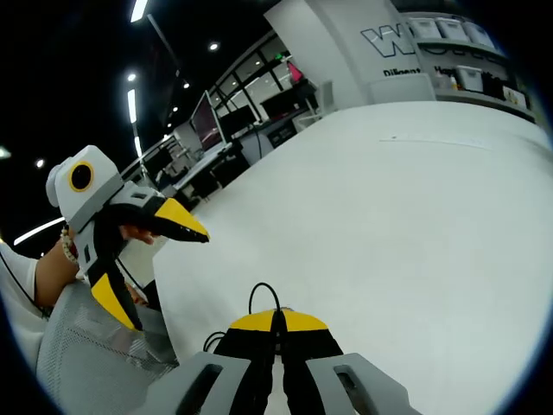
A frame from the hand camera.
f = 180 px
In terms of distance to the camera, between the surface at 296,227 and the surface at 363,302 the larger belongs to the surface at 296,227.
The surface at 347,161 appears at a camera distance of 34.5 cm.
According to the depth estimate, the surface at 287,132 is 176.9 cm from the camera.
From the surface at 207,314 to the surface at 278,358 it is 12.4 cm.
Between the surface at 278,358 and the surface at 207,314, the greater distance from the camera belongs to the surface at 207,314.
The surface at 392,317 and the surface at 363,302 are 3.3 cm apart.
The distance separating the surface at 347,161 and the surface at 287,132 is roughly 162.4 cm.
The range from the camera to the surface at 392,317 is 11.6 cm.
